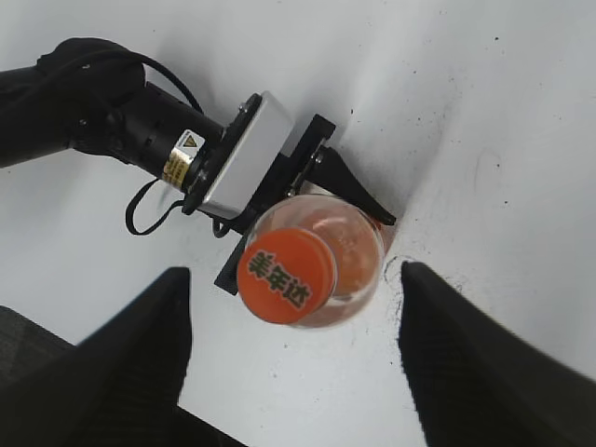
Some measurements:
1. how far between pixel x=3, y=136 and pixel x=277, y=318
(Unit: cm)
Approximately 22.3 cm.
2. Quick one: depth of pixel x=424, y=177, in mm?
Pixel x=424, y=177 sits about 357 mm away.
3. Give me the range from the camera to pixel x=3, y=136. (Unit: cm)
26.5 cm or so.
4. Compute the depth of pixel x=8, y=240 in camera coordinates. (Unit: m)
Close to 0.453 m.
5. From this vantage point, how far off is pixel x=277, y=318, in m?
0.133 m.
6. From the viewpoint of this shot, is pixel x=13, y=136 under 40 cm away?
Yes
